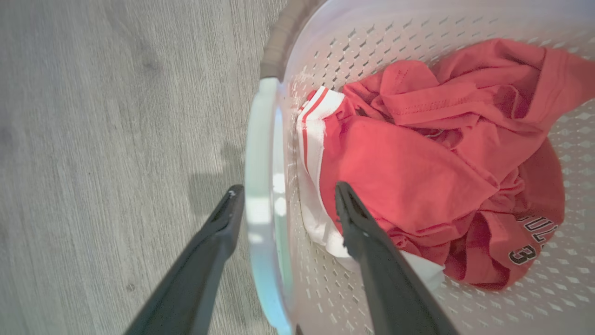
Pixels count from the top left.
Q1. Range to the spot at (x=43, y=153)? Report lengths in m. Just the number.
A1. 0.259

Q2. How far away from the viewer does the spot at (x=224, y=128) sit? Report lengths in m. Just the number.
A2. 0.259

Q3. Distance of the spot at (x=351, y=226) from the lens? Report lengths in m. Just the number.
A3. 0.080

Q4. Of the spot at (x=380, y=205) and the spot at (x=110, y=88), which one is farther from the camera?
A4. spot at (x=110, y=88)

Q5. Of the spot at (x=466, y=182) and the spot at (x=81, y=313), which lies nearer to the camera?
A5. spot at (x=466, y=182)

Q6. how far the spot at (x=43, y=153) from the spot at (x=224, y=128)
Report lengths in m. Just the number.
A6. 0.224

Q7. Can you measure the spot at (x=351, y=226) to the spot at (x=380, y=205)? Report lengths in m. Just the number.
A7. 0.129

